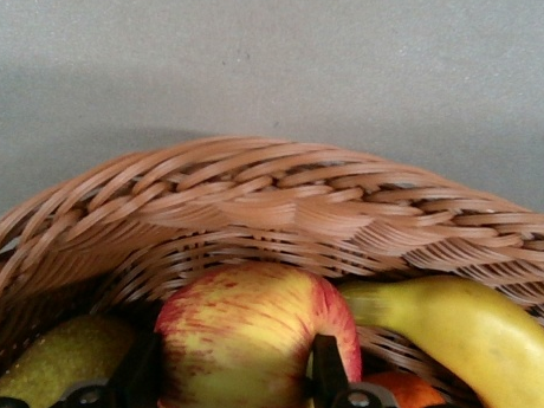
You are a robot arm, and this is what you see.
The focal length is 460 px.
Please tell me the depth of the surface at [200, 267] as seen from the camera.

18.9 centimetres.

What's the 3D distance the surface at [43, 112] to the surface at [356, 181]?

13.1 centimetres.

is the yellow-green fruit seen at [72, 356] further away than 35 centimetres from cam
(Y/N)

N.

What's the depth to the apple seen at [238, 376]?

12.5 centimetres.

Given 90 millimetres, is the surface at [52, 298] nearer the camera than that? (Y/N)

N.

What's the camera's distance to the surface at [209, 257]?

18.8 centimetres.

